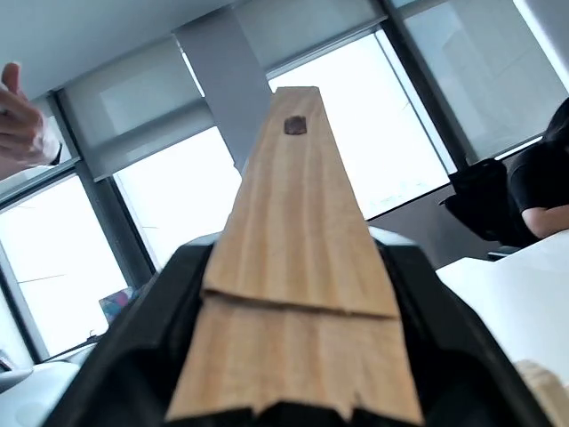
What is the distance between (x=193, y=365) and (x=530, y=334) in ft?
2.03

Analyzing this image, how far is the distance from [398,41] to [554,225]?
73.14 inches

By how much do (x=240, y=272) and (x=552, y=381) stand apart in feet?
0.34

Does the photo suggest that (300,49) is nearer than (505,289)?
No

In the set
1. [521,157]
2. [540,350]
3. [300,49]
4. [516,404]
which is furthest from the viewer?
[300,49]

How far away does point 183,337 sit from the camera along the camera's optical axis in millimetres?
60

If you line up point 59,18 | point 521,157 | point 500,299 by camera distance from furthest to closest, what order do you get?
point 59,18, point 521,157, point 500,299

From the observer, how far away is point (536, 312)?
0.51 meters

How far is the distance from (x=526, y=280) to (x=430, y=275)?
2.592ft

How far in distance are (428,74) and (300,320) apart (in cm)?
254.1

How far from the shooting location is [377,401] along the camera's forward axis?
4.9 cm

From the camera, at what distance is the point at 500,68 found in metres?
2.02

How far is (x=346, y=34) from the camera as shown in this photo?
201.1cm

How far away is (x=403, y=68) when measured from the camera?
204.8 centimetres

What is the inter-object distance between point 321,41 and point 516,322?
218.0cm

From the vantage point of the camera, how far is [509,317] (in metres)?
0.54

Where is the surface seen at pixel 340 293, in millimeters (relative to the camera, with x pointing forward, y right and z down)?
(65, 12, 16)

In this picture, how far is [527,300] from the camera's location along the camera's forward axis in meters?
0.56

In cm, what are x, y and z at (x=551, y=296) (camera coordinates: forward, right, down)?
(53.6, 52.9, 14.0)

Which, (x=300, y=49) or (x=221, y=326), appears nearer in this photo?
(x=221, y=326)

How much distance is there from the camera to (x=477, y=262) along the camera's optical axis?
87.6cm

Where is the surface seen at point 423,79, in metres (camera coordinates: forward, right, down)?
(2.045, 1.021, -1.114)

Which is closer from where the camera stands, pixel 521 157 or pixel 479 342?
pixel 479 342
